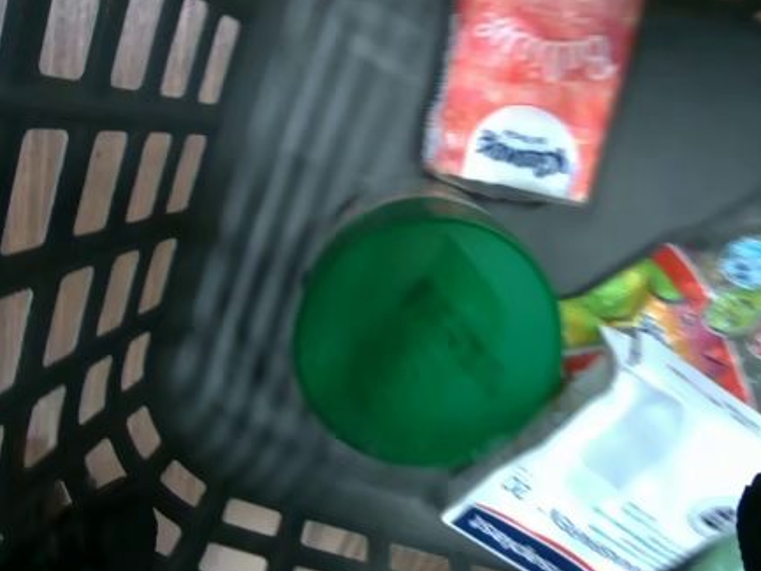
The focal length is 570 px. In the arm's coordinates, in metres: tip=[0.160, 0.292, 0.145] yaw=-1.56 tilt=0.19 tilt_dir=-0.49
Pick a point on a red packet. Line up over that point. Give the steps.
Red packet: pixel (540, 48)
Spot straight below the gripper: (429, 392)
Error right in the image ≈ 0.037 m
Error up in the image ≈ 0.086 m
Image right, in the arm's axes = (cos(yaw), sin(yaw)) = (cos(-1.56), sin(-1.56)) = (0.011, -1.000)
Image up, in the arm's axes = (-sin(yaw), cos(yaw)) = (1.000, 0.011)
Move = error right × image right + error up × image up = 0.037 × (0.011, -1.000) + 0.086 × (1.000, 0.011) = (0.086, -0.036) m
Goal = tip + move = (0.160, 0.292) + (0.086, -0.036) = (0.246, 0.256) m
Distance to move = √(0.086² + (-0.036)²) = 0.093 m
Already lined up (within 0.02 m)? 0.093 ≥ 0.02, so no
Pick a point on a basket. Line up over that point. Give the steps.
Basket: pixel (141, 132)
Spot straight below the gripper: (429, 392)
Error right in the image ≈ -0.069 m
Error up in the image ≈ 0.061 m
Image right, in the arm's axes = (cos(yaw), sin(yaw)) = (cos(-1.56), sin(-1.56)) = (0.011, -1.000)
Image up, in the arm's axes = (-sin(yaw), cos(yaw)) = (1.000, 0.011)
Move = error right × image right + error up × image up = -0.069 × (0.011, -1.000) + 0.061 × (1.000, 0.011) = (0.060, 0.070) m
Goal = tip + move = (0.160, 0.292) + (0.060, 0.070) = (0.220, 0.362) m
Distance to move = √(0.060² + 0.070²) = 0.092 m
Already lined up (within 0.02 m)? 0.092 ≥ 0.02, so no
